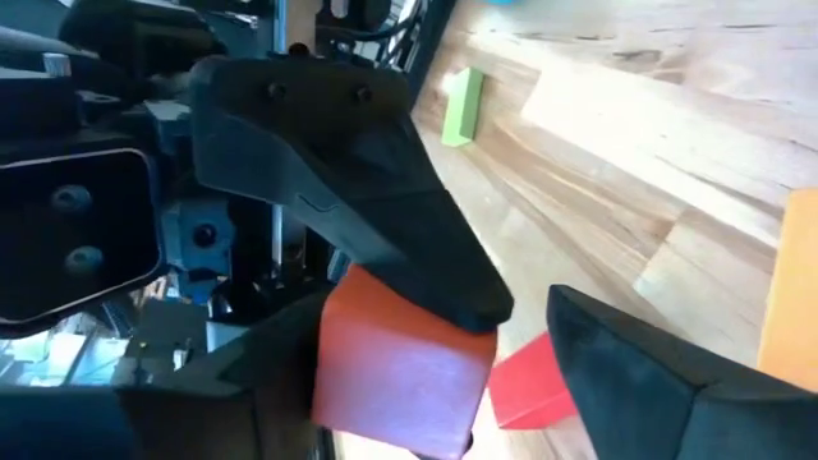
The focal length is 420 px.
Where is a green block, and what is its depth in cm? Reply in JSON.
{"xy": [464, 95], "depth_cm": 34.1}
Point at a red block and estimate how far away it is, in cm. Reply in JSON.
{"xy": [532, 401], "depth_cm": 18.9}
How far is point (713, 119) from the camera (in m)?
0.171
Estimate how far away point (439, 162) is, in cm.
38.9
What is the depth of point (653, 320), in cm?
17.7
